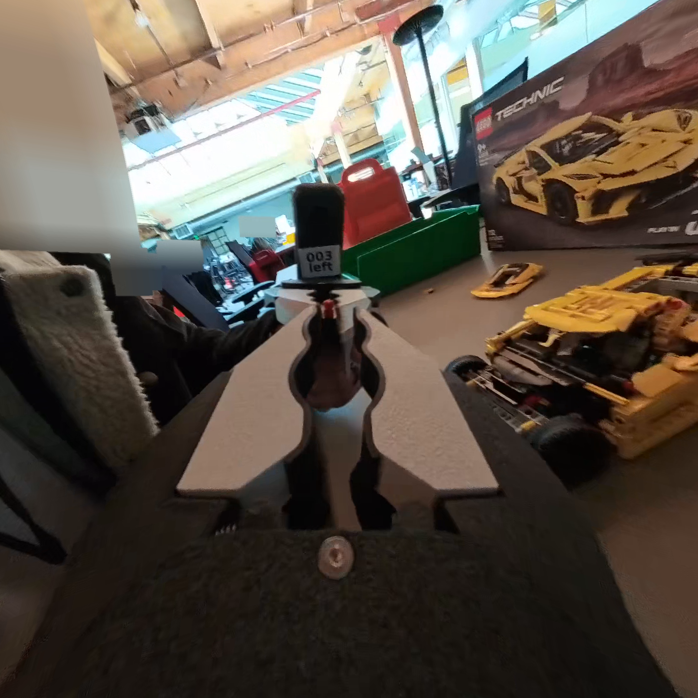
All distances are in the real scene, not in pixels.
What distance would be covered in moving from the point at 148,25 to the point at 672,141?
4874mm

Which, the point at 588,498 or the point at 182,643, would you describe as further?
the point at 588,498

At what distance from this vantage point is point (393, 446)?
0.237 ft

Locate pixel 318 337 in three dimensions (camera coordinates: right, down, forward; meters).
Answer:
(-0.013, -0.005, 0.133)

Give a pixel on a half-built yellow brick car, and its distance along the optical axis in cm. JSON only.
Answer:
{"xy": [595, 358], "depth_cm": 21.5}

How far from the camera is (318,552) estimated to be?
0.051 m

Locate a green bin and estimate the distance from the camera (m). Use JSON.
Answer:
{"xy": [412, 250], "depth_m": 0.639}

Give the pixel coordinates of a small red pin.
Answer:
[328, 307]

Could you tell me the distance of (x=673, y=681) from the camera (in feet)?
0.391

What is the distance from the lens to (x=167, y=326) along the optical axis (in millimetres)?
381

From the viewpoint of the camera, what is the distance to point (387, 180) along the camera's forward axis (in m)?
1.159

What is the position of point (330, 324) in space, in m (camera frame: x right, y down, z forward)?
(-0.013, -0.017, 0.211)

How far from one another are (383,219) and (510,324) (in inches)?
36.82

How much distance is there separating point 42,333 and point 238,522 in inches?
10.37

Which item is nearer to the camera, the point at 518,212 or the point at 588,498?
the point at 588,498

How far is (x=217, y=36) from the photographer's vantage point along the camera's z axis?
358.5 cm

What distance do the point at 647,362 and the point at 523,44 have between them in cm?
631.8

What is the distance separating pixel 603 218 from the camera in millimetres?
460

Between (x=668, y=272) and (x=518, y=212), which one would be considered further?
(x=518, y=212)

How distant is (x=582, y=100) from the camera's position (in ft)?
1.391

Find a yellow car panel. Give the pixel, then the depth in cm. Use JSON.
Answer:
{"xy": [507, 280], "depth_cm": 47.0}
